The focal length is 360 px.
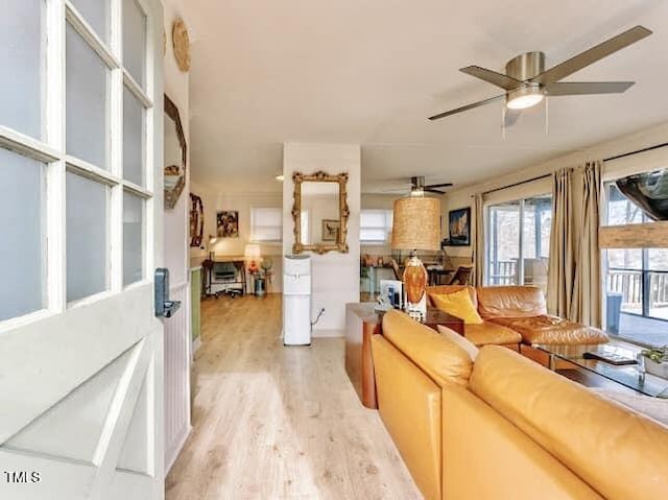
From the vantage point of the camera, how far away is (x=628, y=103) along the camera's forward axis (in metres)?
3.21

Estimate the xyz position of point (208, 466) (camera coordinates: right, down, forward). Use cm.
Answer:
(-63, 109, 183)

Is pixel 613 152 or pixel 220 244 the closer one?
pixel 613 152

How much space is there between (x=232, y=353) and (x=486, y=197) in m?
5.52

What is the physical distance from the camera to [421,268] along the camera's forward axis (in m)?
2.49

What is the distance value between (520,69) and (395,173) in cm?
412

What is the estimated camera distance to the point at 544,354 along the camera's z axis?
2980 millimetres

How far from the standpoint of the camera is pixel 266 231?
8406 mm

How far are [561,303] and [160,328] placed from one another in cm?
505

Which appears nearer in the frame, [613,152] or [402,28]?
[402,28]

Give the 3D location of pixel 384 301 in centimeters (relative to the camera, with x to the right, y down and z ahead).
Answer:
(37, 38, 269)

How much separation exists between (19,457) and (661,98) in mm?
4415

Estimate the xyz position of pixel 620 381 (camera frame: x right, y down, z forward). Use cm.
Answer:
(166, 76, 211)

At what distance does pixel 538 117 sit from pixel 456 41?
6.21 ft

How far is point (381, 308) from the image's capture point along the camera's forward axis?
8.62ft

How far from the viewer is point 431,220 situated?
8.04 feet

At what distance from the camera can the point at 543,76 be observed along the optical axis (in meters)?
2.16

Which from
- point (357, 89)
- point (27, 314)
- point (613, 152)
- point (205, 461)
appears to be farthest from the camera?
point (613, 152)

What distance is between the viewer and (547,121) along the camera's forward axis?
3691 millimetres

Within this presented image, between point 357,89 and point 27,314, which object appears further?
point 357,89

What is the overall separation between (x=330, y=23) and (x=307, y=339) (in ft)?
10.2

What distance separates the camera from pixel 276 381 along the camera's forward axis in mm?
2986

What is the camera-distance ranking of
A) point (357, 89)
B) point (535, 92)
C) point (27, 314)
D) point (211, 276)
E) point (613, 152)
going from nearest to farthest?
point (27, 314) → point (535, 92) → point (357, 89) → point (613, 152) → point (211, 276)
